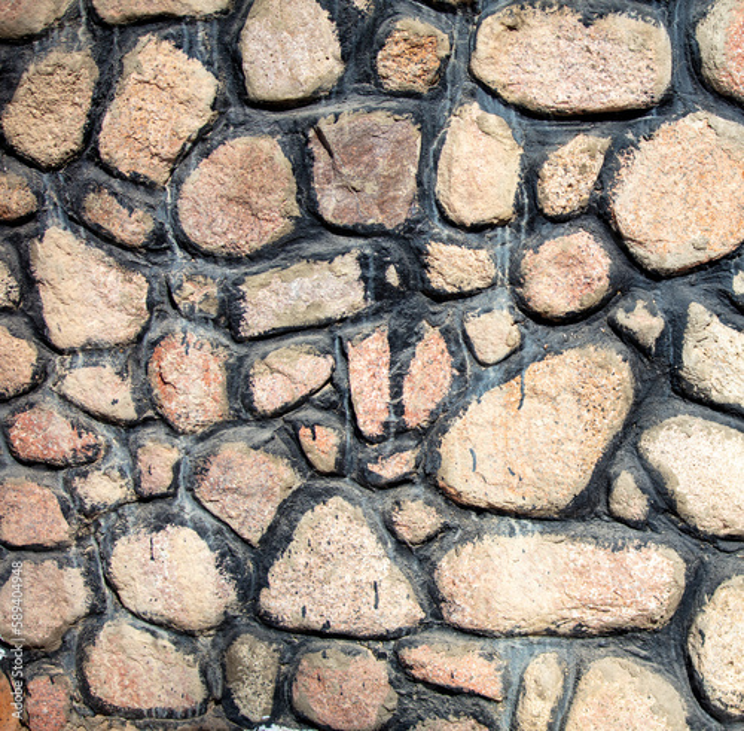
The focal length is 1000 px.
Looking at this photo, what's the depth of the weathered stone at x=560, y=584? Tell me briefly.
=> 5 feet, roughly.
